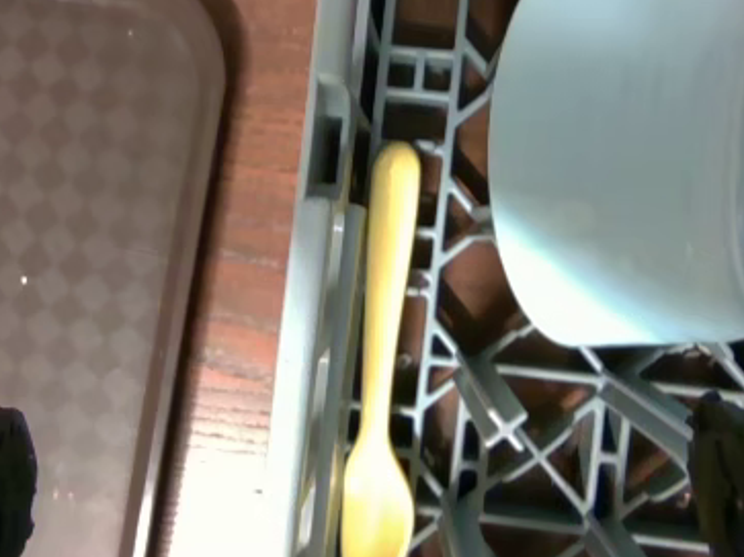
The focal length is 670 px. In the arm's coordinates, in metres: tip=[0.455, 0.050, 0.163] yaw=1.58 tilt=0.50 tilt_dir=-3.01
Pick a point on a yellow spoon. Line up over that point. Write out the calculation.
Yellow spoon: pixel (376, 500)
Going straight down, the gripper lands at: (376, 342)
Offset right in the picture ≈ 0.000 m
Offset up in the picture ≈ -0.056 m
Picture right, in the arm's axes = (cos(yaw), sin(yaw)) = (cos(1.58), sin(1.58)) = (-0.009, 1.000)
Picture up, in the arm's axes = (-sin(yaw), cos(yaw)) = (-1.000, -0.009)
Move = offset right · picture right + offset up · picture up = 0.000 · (-0.009, 1.000) + (-0.056) · (-1.000, -0.009) = (0.056, 0.001) m
Target = tip + move = (0.455, 0.050) + (0.056, 0.001) = (0.511, 0.051) m
Length of the move = √(0.056² + 0.001²) = 0.056 m
Lined up to begin with (within 0.02 m)? 0.056 ≥ 0.02, so no
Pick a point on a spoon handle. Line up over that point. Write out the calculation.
Spoon handle: pixel (392, 205)
Going straight down, the gripper lands at: (376, 342)
Offset right in the picture ≈ 0.006 m
Offset up in the picture ≈ 0.049 m
Picture right, in the arm's axes = (cos(yaw), sin(yaw)) = (cos(1.58), sin(1.58)) = (-0.009, 1.000)
Picture up, in the arm's axes = (-sin(yaw), cos(yaw)) = (-1.000, -0.009)
Move = offset right · picture right + offset up · picture up = 0.006 · (-0.009, 1.000) + 0.049 · (-1.000, -0.009) = (-0.049, 0.006) m
Target = tip + move = (0.455, 0.050) + (-0.049, 0.006) = (0.406, 0.056) m
Length of the move = √((-0.049)² + 0.006²) = 0.049 m
Lined up to begin with (within 0.02 m)? 0.049 ≥ 0.02, so no
